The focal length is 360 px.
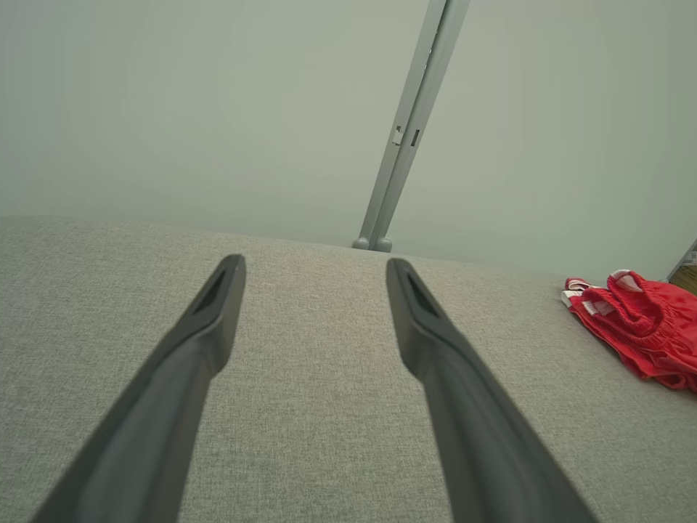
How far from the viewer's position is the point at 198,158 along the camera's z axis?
586 mm

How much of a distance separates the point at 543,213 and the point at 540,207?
0.022 meters

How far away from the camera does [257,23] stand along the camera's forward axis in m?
0.500

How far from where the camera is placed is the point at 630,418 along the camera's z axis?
13.16 inches

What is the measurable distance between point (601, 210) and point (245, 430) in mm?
1003

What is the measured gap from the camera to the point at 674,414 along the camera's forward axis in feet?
1.172

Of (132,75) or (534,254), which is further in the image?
(534,254)

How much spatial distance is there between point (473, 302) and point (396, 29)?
45.4cm

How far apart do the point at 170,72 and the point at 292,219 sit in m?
0.341

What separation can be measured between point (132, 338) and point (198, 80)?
43.6 centimetres

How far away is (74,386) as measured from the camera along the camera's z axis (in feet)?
0.676

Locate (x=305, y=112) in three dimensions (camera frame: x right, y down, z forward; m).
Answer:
(-0.074, -0.259, 0.605)

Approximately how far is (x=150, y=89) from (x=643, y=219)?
1160 millimetres

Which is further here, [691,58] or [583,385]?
[691,58]

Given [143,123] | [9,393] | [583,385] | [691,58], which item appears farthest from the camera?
[691,58]

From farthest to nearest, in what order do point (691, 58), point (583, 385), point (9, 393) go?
point (691, 58), point (583, 385), point (9, 393)

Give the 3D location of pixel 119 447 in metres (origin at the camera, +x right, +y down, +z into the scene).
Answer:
(-0.038, 0.031, 0.054)

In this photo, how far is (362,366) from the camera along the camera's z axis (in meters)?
0.295

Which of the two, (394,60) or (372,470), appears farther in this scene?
(394,60)

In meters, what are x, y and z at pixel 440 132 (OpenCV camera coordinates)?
(0.182, -0.256, 0.722)

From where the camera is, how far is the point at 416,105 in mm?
668

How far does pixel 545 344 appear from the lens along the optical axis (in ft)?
1.299

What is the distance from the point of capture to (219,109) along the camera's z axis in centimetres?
55.2
